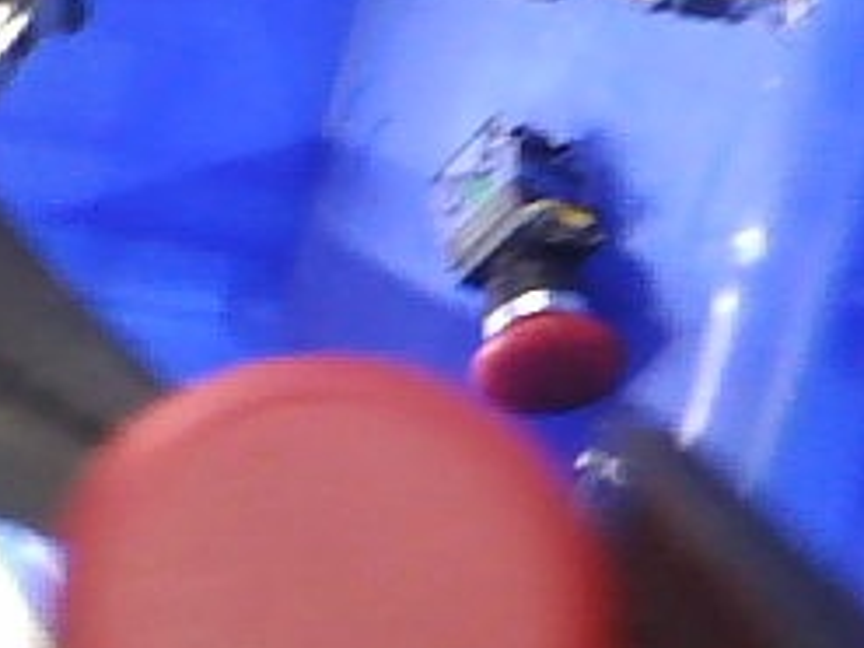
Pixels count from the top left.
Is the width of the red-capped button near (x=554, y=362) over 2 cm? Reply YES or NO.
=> YES.
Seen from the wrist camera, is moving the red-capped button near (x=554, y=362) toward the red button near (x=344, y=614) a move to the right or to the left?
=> Left.
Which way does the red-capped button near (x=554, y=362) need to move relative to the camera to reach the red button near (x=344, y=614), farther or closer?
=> Closer.
